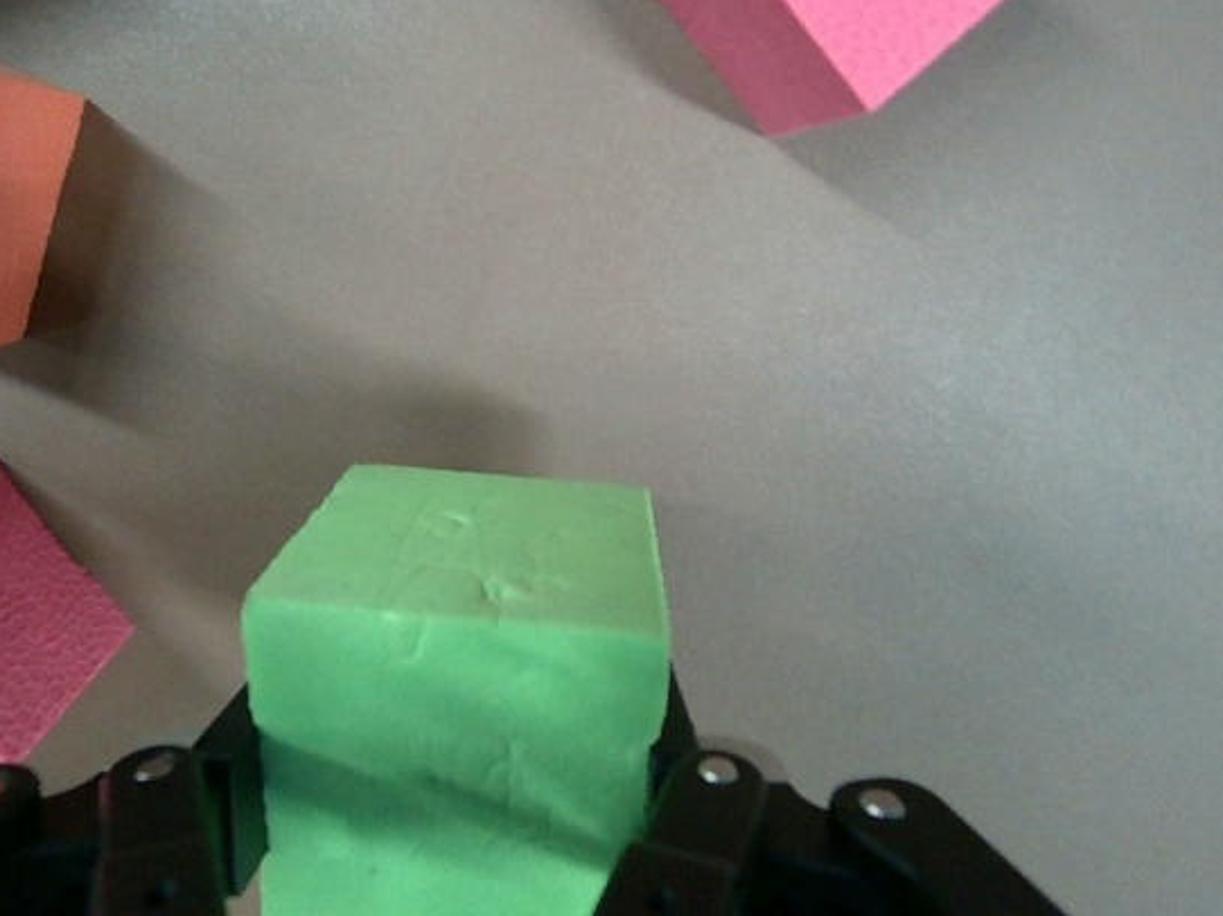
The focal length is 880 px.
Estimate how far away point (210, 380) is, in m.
0.211
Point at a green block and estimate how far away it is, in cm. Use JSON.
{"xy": [459, 655], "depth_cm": 11.8}
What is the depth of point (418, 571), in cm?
13.0
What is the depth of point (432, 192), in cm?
20.3
